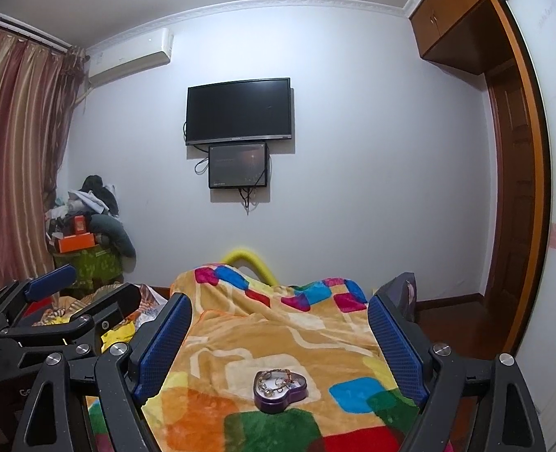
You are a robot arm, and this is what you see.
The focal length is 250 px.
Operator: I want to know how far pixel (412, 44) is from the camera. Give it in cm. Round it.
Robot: 145 cm.
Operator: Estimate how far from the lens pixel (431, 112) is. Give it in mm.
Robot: Somewhere near 1531 mm.
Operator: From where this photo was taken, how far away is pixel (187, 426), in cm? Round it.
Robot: Approximately 27 cm.
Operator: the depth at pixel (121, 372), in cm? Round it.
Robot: Estimated at 7 cm.
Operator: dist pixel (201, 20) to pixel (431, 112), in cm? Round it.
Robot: Around 199 cm, point to point.
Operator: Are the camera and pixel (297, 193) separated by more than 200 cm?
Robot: Nope.
